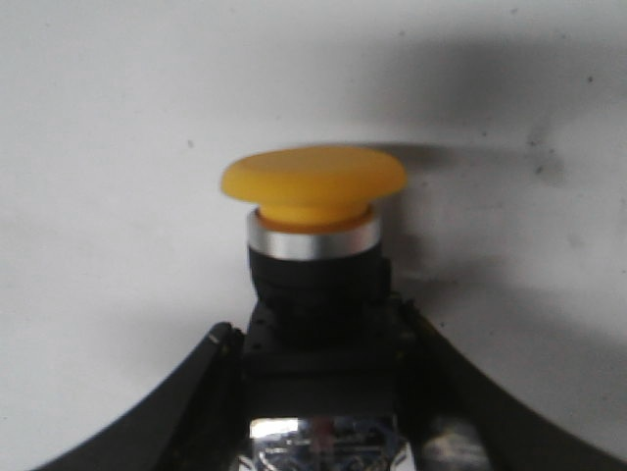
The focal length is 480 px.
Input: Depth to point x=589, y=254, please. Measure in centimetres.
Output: 12.3cm
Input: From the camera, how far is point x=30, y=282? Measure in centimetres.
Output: 15.8cm
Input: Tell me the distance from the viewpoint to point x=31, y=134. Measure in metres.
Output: 0.147m
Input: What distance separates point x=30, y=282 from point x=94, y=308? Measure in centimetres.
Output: 2.3cm
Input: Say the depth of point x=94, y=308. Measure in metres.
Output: 0.155m
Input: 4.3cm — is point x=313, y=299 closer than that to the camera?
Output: no
